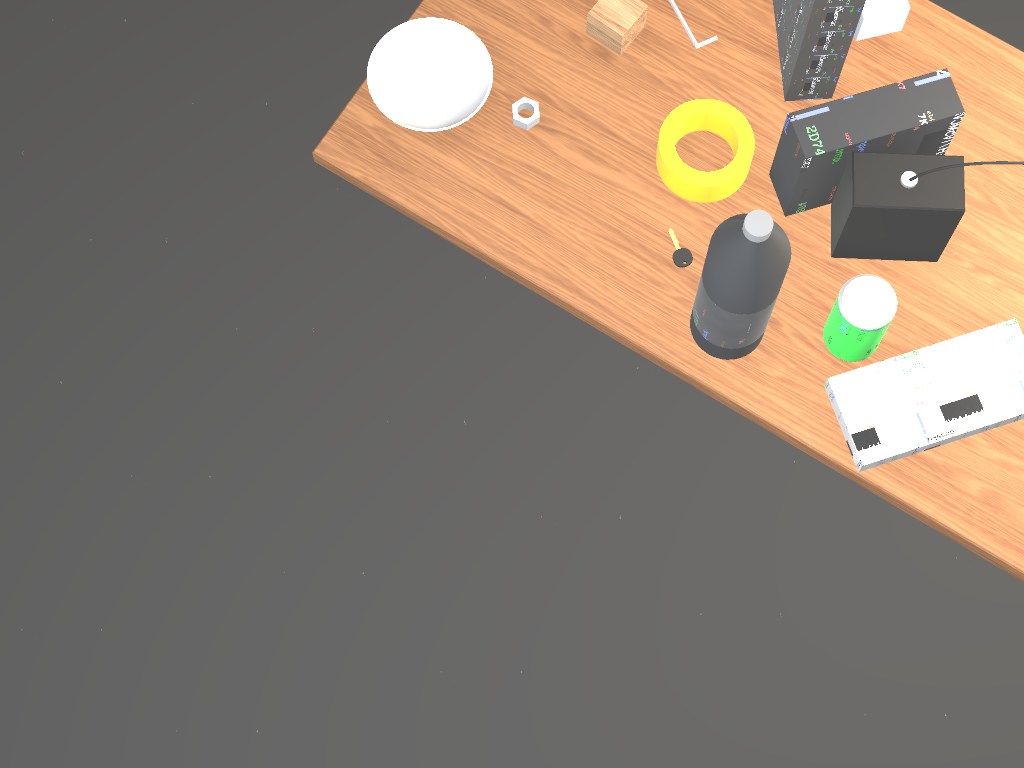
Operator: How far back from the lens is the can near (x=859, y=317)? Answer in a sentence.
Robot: The depth is 2.26 m.
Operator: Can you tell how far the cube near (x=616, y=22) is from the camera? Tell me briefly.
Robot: 2.45 m.
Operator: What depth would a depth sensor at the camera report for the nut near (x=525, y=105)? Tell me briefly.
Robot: 2.46 m, roughly.
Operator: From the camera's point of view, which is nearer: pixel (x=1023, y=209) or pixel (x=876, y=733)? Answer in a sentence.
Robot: That would be pixel (x=1023, y=209).
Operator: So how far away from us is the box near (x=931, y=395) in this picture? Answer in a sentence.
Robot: It's roughly 2.33 m from the lens.
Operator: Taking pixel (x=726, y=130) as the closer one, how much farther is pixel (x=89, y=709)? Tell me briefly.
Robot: About 0.45 m.
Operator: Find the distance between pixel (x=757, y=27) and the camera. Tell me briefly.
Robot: Depth: 2.51 m.
